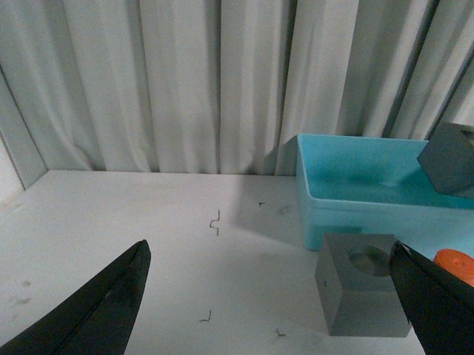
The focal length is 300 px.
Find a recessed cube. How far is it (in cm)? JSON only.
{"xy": [358, 293], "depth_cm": 30.2}
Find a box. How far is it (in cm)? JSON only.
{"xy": [363, 185], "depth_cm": 62.7}
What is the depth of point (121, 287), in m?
0.08
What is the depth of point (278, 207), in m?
0.56
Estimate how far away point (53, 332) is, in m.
0.06
